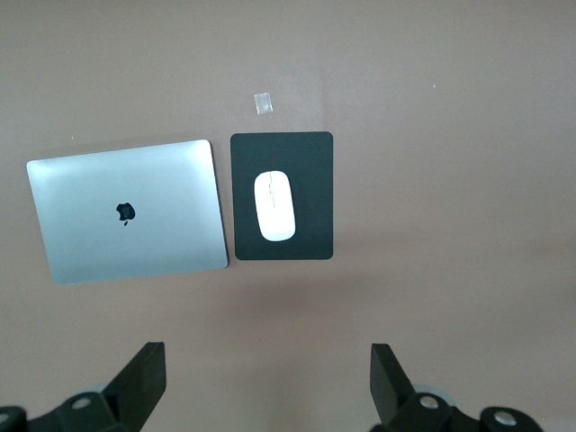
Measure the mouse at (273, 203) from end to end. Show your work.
Actual span ≈ 11.3 cm
Opposite edges: (269, 171), (278, 240)
Span in pixels = √((278 − 269)² + (240 − 171)²) = 70 px
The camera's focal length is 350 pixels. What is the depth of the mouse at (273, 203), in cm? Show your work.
Distance from the camera = focal length × actual span / span in pixels = 350 × 11.3 / 70 = 56.5 cm
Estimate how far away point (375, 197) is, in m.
0.563
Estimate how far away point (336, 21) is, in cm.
52.1
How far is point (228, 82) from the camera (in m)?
0.540
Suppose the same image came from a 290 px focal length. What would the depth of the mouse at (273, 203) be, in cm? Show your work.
Distance from the camera = focal length × actual span / span in pixels = 290 × 11.3 / 70 = 46.8 cm
